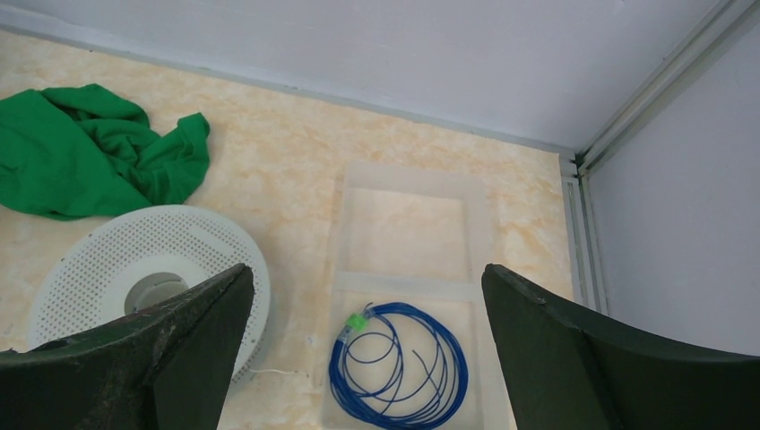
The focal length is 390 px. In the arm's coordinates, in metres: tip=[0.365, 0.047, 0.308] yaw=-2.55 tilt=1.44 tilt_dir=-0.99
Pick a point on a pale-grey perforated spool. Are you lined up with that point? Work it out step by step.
Pale-grey perforated spool: at (180, 241)
Where the gripper would land, going straight down: (331, 390)
Gap right in the image: about -0.158 m
Gap up in the image: about 0.121 m
Image right, in the arm's axes = (cos(yaw), sin(yaw)) = (cos(-2.55), sin(-2.55)) = (-0.830, -0.558)
Image up, in the arm's axes = (-sin(yaw), cos(yaw)) = (0.558, -0.830)
Move = gap right * image right + gap up * image up = -0.158 * (-0.830, -0.558) + 0.121 * (0.558, -0.830) = (0.199, -0.012) m
New position = tip + move = (0.365, 0.047) + (0.199, -0.012) = (0.564, 0.035) m
Length of the move = sqrt(0.199^2 + (-0.012)^2) = 0.199 m
Lined up (within 0.02 m)? 0.199 >= 0.02, so no
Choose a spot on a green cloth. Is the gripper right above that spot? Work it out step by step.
Green cloth: at (88, 165)
Where the gripper would land, going straight down: (331, 390)
Gap right in the image: about -0.287 m
Gap up in the image: about 0.216 m
Image right, in the arm's axes = (cos(yaw), sin(yaw)) = (cos(-2.55), sin(-2.55)) = (-0.830, -0.558)
Image up, in the arm's axes = (-sin(yaw), cos(yaw)) = (0.558, -0.830)
Move = gap right * image right + gap up * image up = -0.287 * (-0.830, -0.558) + 0.216 * (0.558, -0.830) = (0.359, -0.019) m
New position = tip + move = (0.365, 0.047) + (0.359, -0.019) = (0.724, 0.028) m
Length of the move = sqrt(0.359^2 + (-0.019)^2) = 0.360 m
Lined up (within 0.02 m)? 0.360 >= 0.02, so no
